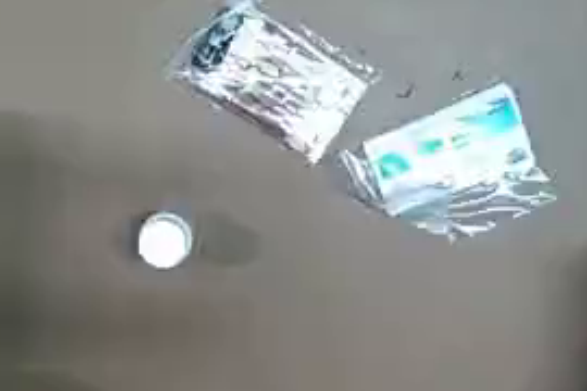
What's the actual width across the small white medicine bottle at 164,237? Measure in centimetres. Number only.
3
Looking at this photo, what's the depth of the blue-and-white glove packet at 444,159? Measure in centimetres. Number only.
55
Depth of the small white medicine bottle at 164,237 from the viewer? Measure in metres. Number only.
0.51
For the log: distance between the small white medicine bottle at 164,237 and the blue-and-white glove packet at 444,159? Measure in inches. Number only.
8
